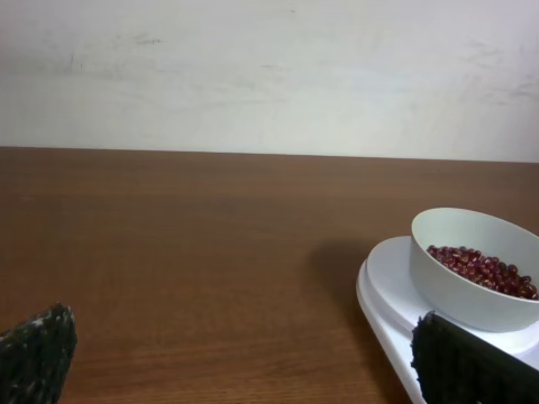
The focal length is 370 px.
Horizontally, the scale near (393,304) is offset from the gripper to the right.
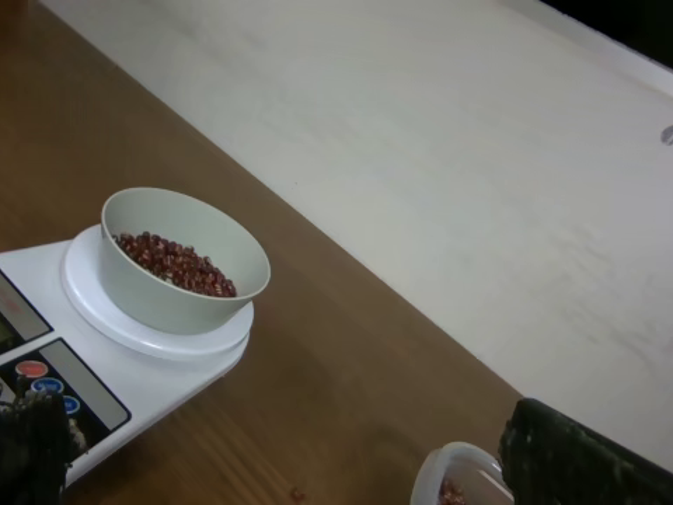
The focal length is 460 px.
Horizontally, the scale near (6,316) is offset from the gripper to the left.
